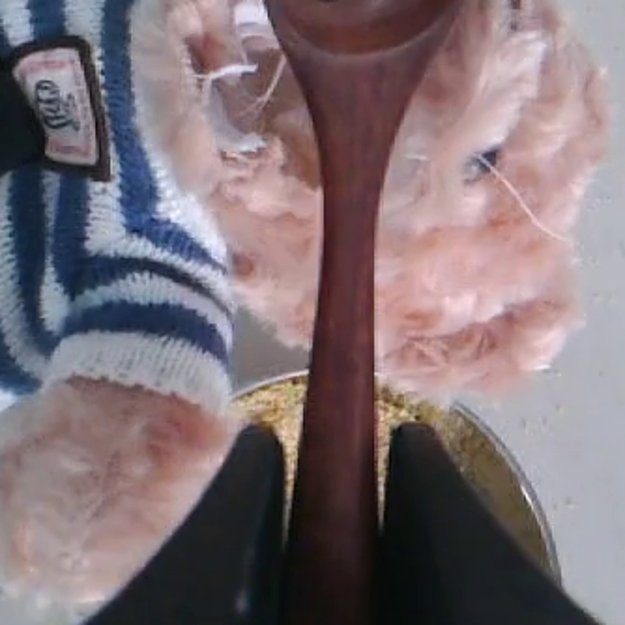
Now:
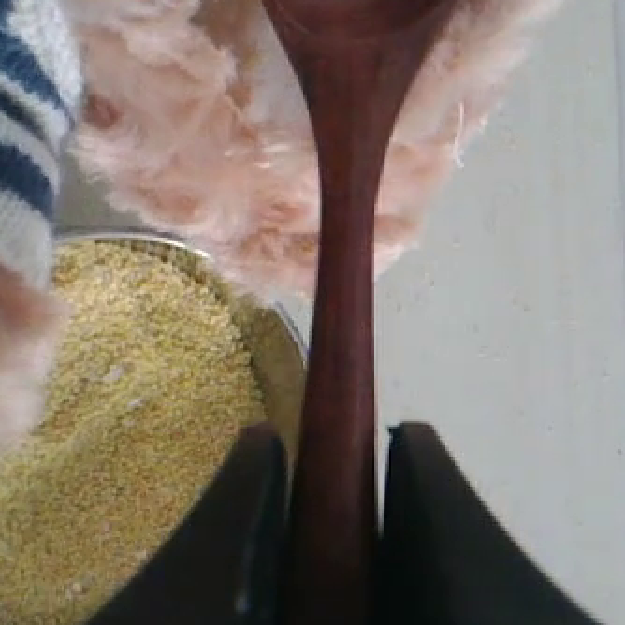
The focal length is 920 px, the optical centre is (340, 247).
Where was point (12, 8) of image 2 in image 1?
[159, 199]
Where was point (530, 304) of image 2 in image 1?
out of view
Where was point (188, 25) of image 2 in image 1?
[280, 175]
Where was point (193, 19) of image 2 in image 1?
[283, 169]
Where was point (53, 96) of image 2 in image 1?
[209, 261]
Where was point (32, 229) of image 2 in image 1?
[205, 367]
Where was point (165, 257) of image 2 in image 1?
hidden
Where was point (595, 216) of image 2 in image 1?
out of view
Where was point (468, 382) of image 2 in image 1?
out of view
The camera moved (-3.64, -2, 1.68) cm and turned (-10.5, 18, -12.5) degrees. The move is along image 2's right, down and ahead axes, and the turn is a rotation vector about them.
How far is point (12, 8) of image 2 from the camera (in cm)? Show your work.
Same point in image 1: (159, 199)
Lens distortion: small
Without the rotation = (159, 199) rotated by (10.5, -18, 12.5) degrees = (-145, -70)
Shift in x = -145 − 12 = -157 px
Pixels from centre = -145 − 340 = -485 px
Depth = (focal length × move right − pixels from centre × move ahead) / shift = (920 × (-3.64) − (-485) × 1.68) / (-157) = (-3348.8 − (-814.8)) / (-157) = -2534 / (-157) = 16.1 cm
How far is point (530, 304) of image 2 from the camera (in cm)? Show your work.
Same point in image 1: out of view, so can't triangulate
Estimated depth ≈ 43.3 cm
